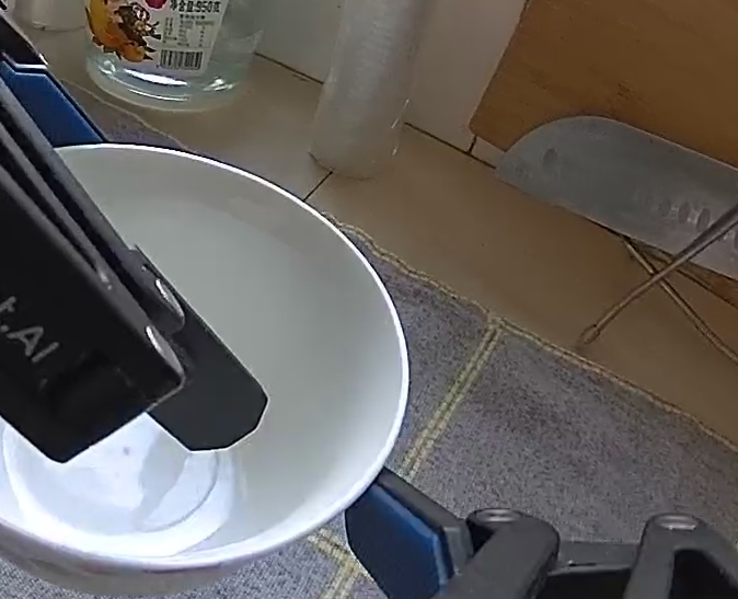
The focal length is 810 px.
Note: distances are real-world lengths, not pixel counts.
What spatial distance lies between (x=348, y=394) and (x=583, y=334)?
0.25 m

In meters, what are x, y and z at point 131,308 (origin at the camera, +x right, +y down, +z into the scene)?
(-0.026, 0.001, 0.088)

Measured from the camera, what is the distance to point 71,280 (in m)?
0.08

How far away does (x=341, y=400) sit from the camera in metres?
0.16

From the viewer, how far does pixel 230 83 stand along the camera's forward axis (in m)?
0.44

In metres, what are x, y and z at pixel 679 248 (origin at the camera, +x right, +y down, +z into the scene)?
(0.147, -0.022, 0.362)

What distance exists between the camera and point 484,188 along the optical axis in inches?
18.14

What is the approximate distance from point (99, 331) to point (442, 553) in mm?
59

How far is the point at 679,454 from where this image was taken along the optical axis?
350 mm

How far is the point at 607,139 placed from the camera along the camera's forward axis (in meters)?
0.36

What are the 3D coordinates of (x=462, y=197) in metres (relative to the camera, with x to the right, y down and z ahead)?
(0.053, -0.055, 0.446)

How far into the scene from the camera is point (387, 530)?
126 millimetres

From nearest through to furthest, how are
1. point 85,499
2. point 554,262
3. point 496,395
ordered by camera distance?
point 85,499 < point 496,395 < point 554,262

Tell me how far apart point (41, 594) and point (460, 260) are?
256 mm

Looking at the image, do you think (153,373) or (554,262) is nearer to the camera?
(153,373)

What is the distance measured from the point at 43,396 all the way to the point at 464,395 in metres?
0.27

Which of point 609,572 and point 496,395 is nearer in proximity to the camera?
point 609,572

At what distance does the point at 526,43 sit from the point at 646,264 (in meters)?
0.12

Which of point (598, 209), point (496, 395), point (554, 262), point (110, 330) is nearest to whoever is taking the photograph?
point (110, 330)

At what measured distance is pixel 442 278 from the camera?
38.6 cm

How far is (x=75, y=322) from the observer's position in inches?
3.10

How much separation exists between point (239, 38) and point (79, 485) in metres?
0.32

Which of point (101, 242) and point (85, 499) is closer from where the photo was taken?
point (101, 242)
